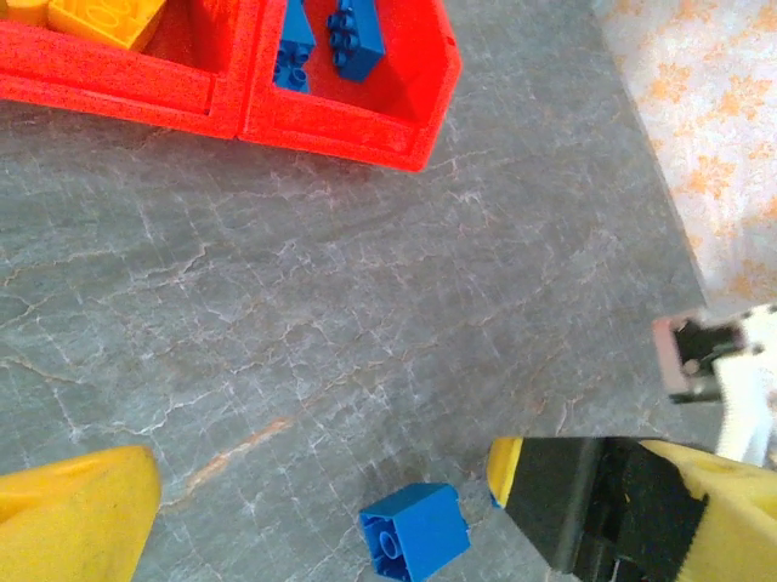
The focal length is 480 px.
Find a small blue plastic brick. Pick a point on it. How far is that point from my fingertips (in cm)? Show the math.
Where the fingertips would meet: pixel (388, 468), depth ≈ 9.4 cm
Small blue plastic brick: pixel (414, 528), depth ≈ 22.1 cm
Ahead = object depth - fingertip depth = 22.1 - 9.4 = 12.7 cm
Right of the fingertips ≈ 1.4 cm
Down from the fingertips ≈ 7.5 cm
Distance = √(ahead² + right² + down²) = √(12.7² + 1.4² + 7.5²) = 14.8 cm
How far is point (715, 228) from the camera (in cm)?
58.4
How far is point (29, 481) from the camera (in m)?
0.08
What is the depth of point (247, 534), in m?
0.21
